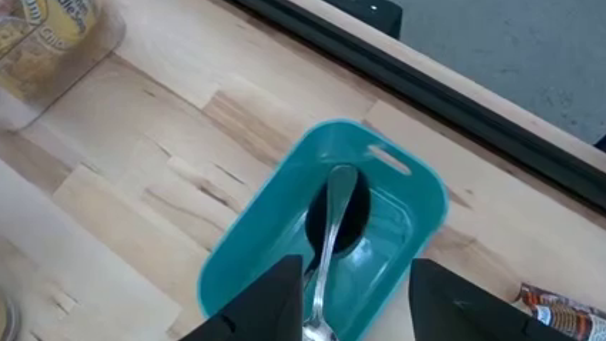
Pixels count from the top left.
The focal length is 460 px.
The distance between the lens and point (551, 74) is 1278 mm.
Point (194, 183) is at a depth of 368 mm.
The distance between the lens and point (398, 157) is 300 mm.
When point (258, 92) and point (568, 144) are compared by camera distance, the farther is point (258, 92).
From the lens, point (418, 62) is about 367 mm away.
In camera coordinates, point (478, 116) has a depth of 342 mm.
